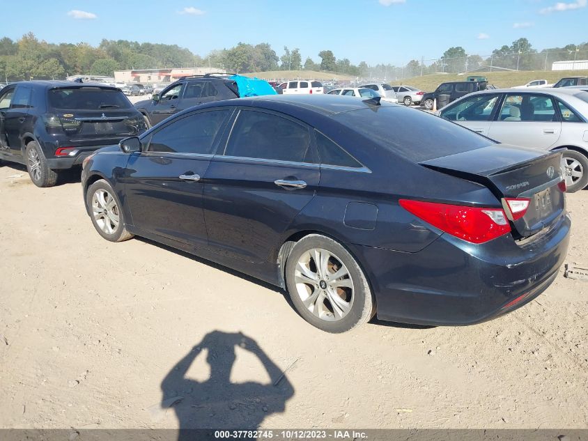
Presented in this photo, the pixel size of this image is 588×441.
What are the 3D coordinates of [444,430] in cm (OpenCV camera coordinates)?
(80, 112, 248)

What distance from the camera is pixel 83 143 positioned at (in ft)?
25.5

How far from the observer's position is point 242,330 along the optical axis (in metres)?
3.50

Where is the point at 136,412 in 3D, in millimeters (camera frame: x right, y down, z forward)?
(-911, 1106, 2690)

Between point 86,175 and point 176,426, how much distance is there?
376 centimetres

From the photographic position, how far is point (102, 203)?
5.35 metres

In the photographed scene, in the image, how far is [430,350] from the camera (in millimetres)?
3191

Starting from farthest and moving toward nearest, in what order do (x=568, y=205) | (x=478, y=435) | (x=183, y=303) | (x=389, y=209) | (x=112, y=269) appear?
(x=568, y=205)
(x=112, y=269)
(x=183, y=303)
(x=389, y=209)
(x=478, y=435)

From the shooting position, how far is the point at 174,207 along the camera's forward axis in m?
4.33

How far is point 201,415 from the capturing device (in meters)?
2.64

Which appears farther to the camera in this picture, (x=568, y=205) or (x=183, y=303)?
(x=568, y=205)

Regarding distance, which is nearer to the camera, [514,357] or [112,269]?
[514,357]

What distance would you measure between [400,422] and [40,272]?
3.79 metres

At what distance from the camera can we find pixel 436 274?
2.76 metres

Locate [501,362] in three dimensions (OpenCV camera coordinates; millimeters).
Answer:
(1351, 923, 3026)

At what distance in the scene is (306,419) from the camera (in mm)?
2604

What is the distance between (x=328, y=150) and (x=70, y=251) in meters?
3.38

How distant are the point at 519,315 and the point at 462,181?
144 centimetres

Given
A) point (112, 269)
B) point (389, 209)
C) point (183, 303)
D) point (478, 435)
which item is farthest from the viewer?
point (112, 269)

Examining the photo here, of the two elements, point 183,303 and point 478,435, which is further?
point 183,303

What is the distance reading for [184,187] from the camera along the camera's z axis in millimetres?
4188

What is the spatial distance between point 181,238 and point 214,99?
8687mm

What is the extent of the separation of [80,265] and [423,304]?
355cm
